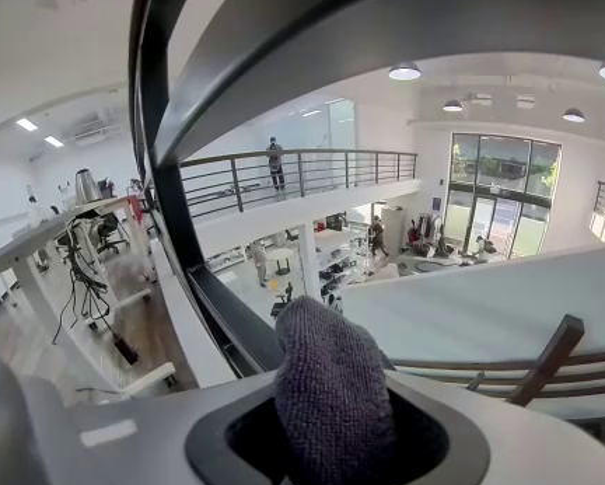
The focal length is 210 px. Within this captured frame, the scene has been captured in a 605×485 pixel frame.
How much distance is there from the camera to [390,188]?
17.228ft

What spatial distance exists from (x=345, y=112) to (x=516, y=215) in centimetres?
559.2

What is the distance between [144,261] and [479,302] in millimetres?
2638

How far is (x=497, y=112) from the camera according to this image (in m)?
3.653

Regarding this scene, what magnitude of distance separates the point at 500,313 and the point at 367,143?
15.725ft

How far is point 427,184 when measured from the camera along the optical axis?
6105 mm

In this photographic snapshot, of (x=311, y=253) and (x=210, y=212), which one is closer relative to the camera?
(x=210, y=212)

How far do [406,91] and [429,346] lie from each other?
6.638 metres

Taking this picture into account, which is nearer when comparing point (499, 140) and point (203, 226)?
point (203, 226)

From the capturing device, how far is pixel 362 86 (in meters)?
4.119

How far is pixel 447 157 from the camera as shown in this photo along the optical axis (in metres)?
5.414

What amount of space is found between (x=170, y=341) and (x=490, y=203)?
7.568 metres

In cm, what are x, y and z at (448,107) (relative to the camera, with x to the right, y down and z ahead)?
(320.0, -327.8, 382.0)

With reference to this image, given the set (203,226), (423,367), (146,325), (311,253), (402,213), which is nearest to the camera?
(146,325)

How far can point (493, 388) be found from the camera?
104.5 cm

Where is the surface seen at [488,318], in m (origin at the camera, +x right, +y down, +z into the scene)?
(1.285, 0.510, 1.066)

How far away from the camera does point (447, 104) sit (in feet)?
12.553

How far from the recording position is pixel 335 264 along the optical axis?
491.1cm

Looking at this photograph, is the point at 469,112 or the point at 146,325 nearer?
the point at 146,325

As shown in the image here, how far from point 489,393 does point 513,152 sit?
6394 mm

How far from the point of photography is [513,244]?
4511 millimetres

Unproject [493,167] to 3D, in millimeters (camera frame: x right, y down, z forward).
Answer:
(5349, -2388, 4522)

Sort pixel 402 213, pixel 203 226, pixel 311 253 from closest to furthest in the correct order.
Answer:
pixel 203 226, pixel 311 253, pixel 402 213
